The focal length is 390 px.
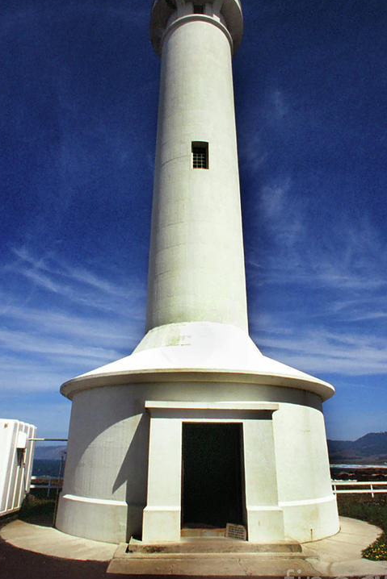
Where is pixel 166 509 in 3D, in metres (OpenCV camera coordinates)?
(-0.56, 4.51, 7.91)

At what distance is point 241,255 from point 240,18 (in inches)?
473

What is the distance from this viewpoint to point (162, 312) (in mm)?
12135

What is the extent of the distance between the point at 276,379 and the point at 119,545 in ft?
16.5

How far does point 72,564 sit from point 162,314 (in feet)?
22.1

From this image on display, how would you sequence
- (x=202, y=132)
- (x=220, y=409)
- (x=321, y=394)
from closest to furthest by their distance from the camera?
(x=220, y=409) < (x=321, y=394) < (x=202, y=132)

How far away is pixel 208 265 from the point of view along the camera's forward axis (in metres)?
12.3

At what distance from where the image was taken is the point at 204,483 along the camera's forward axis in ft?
43.3

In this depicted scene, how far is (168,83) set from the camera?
15079 millimetres

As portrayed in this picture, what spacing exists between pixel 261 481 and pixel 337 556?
74.8 inches

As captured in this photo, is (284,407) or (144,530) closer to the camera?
(144,530)

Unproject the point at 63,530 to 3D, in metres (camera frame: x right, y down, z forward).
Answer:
(-3.24, 6.01, 9.60)

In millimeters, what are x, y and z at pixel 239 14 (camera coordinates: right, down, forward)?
(2088, -12492, 17523)

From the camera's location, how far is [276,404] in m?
8.70

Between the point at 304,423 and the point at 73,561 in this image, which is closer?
the point at 73,561

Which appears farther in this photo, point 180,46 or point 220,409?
point 180,46

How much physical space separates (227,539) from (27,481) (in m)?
9.04

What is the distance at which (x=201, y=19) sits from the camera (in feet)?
52.4

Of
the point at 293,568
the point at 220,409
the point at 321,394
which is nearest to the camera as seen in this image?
the point at 293,568

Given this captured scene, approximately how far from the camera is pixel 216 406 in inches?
339

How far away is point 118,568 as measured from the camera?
654 centimetres

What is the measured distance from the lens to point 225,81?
50.5ft

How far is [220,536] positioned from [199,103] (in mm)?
13453
